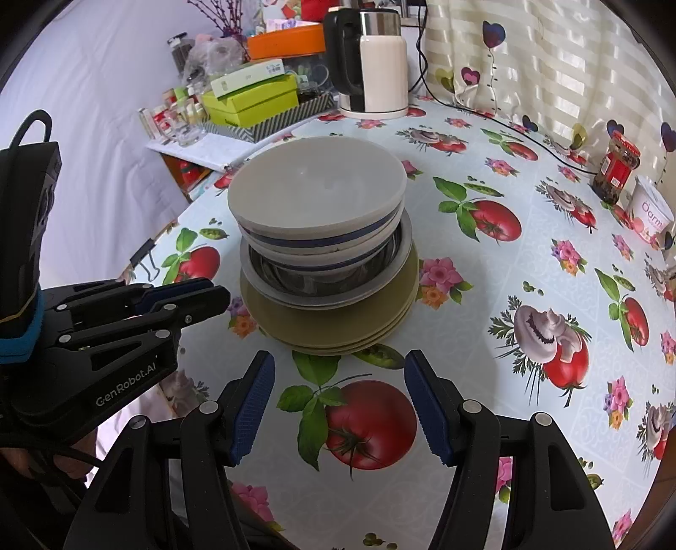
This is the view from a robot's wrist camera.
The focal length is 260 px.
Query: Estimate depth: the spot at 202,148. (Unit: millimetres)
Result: 480 millimetres.
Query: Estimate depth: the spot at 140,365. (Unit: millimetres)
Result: 77 millimetres.
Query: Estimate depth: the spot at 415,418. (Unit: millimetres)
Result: 163 millimetres.
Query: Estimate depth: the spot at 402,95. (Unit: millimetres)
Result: 391 millimetres.
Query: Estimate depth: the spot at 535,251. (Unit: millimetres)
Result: 221 millimetres.
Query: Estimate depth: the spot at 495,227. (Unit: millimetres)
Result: 244 millimetres.
